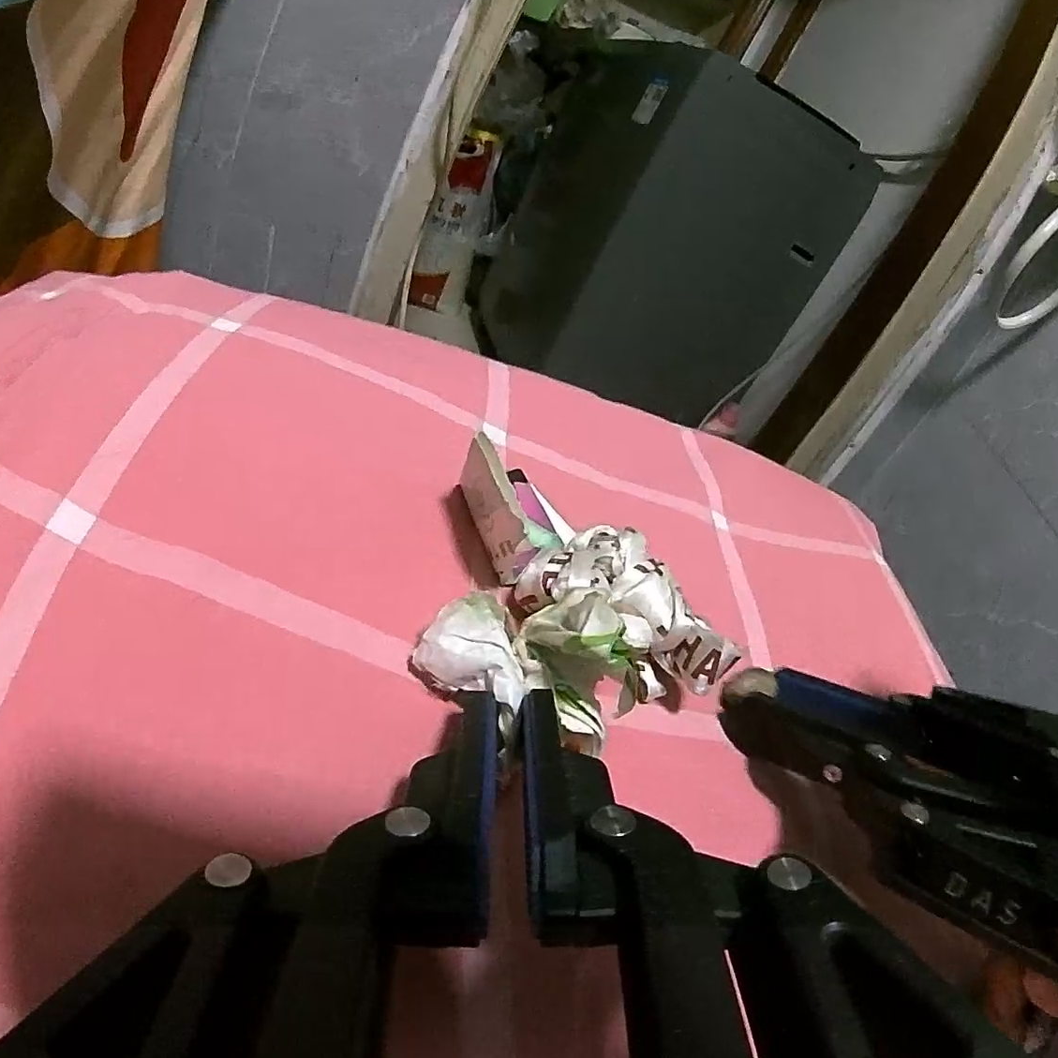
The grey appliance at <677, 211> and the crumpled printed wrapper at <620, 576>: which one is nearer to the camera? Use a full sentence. Checking the grey appliance at <677, 211> against the crumpled printed wrapper at <620, 576>, the one with less depth is the crumpled printed wrapper.
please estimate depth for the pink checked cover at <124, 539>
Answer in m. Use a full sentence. The distance between the lens and the pink checked cover at <124, 539> is 0.107 m.
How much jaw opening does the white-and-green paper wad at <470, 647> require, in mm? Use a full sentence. The white-and-green paper wad at <470, 647> has a width of 23 mm.
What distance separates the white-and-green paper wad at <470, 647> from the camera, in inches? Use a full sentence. From the viewpoint of this photo, the white-and-green paper wad at <470, 647> is 5.0 in away.
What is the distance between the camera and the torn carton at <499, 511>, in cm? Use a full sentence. The torn carton at <499, 511> lies at roughly 15.1 cm from the camera.
